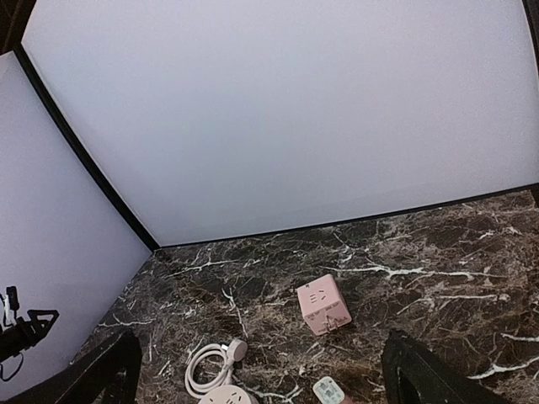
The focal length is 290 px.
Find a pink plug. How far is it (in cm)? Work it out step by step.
Position in the image: (324, 311)
Edge pixels: (302, 315), (341, 296)
Size in the image = √((341 − 302)² + (315 − 296)²) = 43 px
Physical size ≈ 6.0 cm
Depth = focal length × physical size ÷ size in the image = 290 × 6.0 ÷ 43 = 40.5 cm
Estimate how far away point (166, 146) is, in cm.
70.8
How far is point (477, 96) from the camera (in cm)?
36.3
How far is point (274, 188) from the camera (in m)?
0.66
